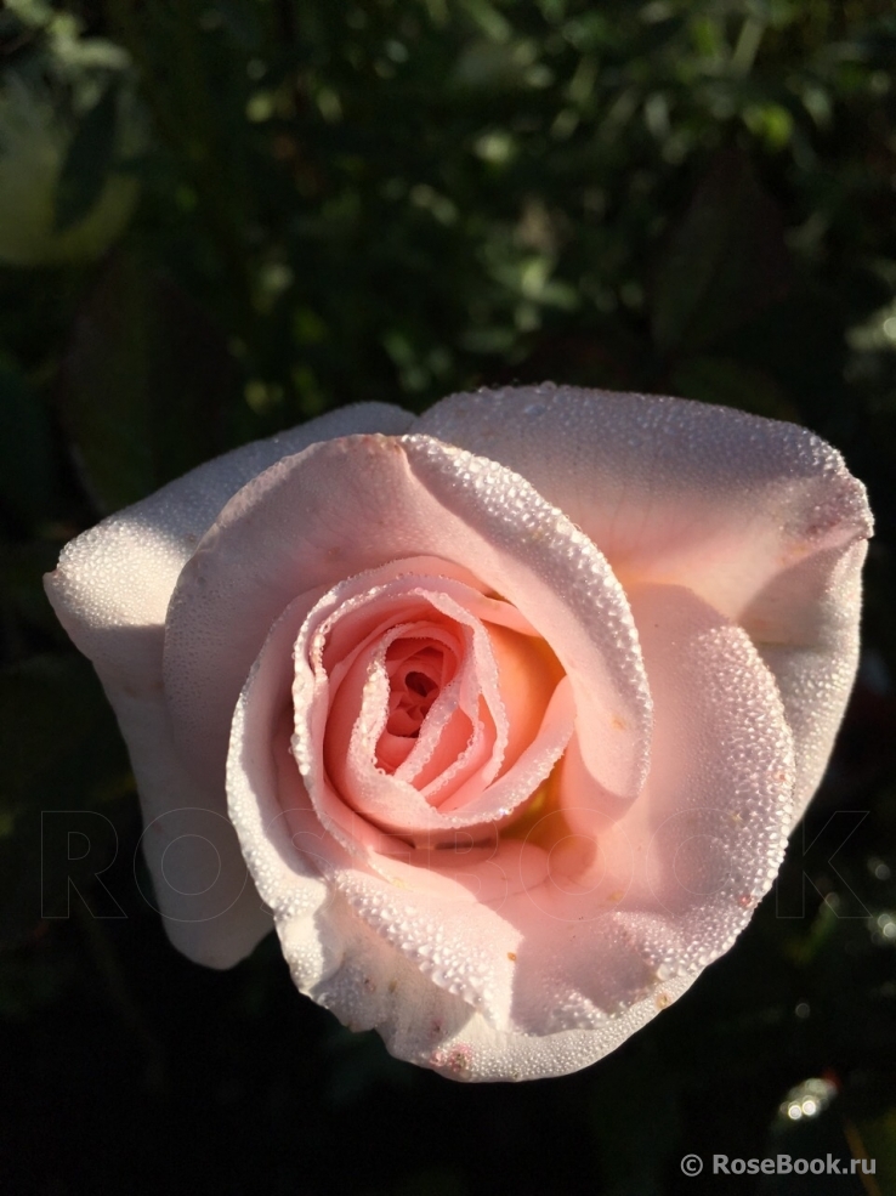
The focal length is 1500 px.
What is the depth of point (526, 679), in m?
0.182
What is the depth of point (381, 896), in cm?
16.6
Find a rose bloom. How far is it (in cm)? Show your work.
Location: (477, 701)
Endpoints: (137, 767), (854, 634)
Apparent span = sqrt((854 - 137)^2 + (767 - 634)^2) = 729 px
Physical span ≈ 8.5 cm
Distance from the camera = focal length * physical span / apparent span = 1500 * 8.5 / 729 = 17.5 cm
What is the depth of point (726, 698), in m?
0.177
